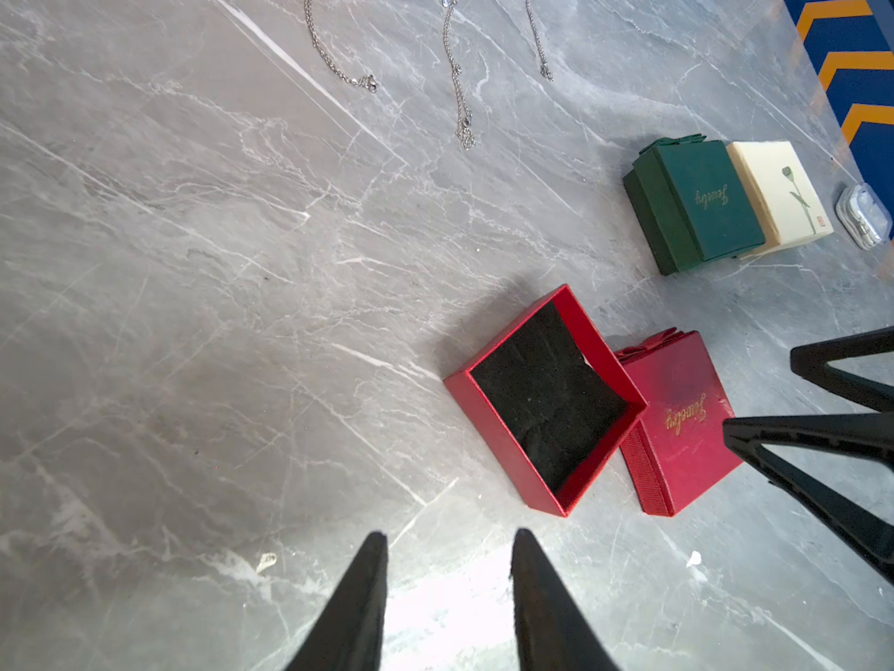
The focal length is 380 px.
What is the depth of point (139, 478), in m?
0.151
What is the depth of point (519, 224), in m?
0.254
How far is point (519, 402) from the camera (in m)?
0.211
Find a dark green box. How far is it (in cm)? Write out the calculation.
Pixel: (685, 190)
Opposite edges: (663, 138), (714, 259)
Size in the image = sqrt((714 - 663)^2 + (259 - 138)^2) = 131 px
Physical size ≈ 9.3 cm
Depth = focal length * physical size / size in the image = 380 * 9.3 / 131 = 27.0 cm
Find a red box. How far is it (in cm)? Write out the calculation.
Pixel: (538, 495)
Opposite edges: (491, 450), (619, 362)
Size in the image = sqrt((619 - 491)^2 + (450 - 362)^2) = 155 px
Physical size ≈ 8.6 cm
Depth = focal length * physical size / size in the image = 380 * 8.6 / 155 = 21.1 cm
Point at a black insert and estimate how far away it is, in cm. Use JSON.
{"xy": [556, 405], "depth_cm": 21.7}
